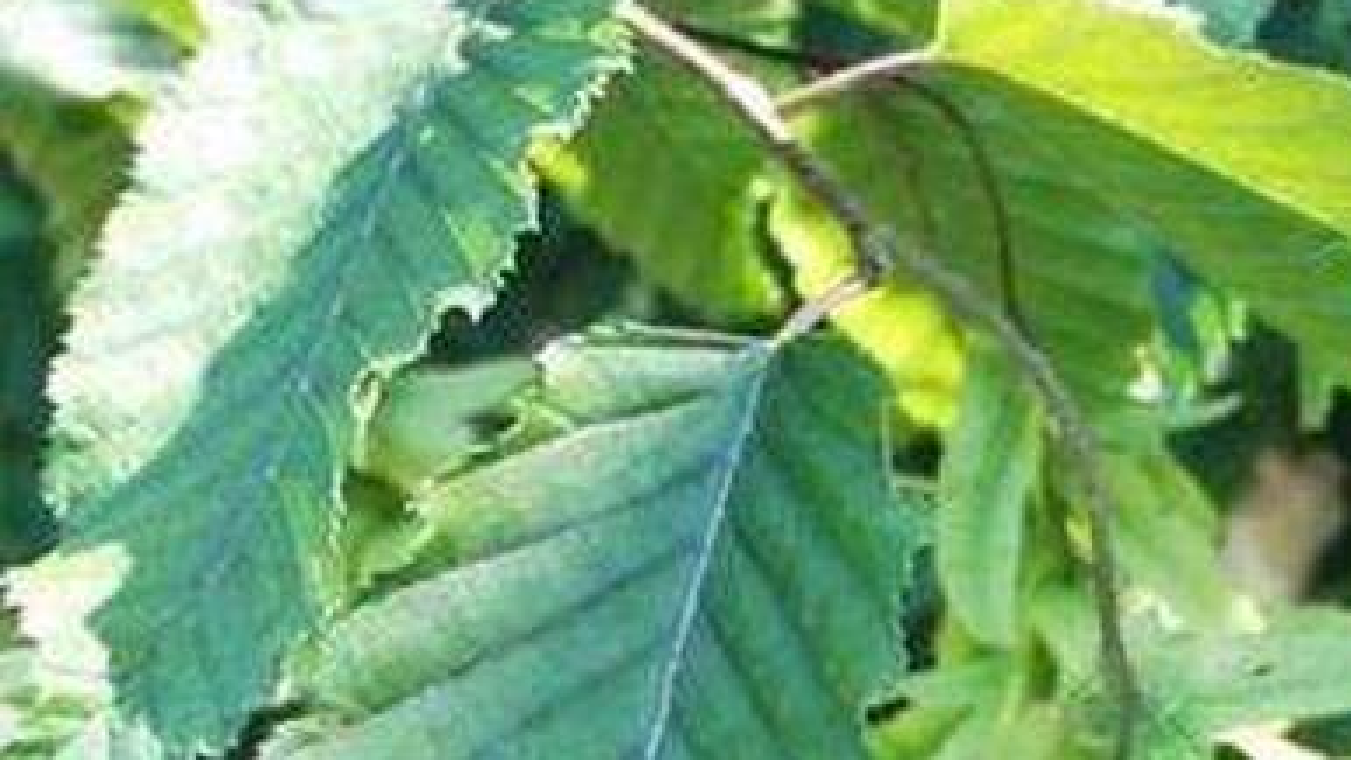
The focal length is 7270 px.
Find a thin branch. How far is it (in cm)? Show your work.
Position in the image: (960, 295)
Edge pixels: (645, 8), (1142, 709)
Apparent size = √((1142 − 645)² + (709 − 8)²) = 859 px
Real size ≈ 5.6 cm
Distance = focal length × real size / apparent size = 7270 × 5.6 / 859 = 47.4 cm
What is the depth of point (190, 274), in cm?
42.4
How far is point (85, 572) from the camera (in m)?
0.42
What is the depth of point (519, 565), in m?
0.45
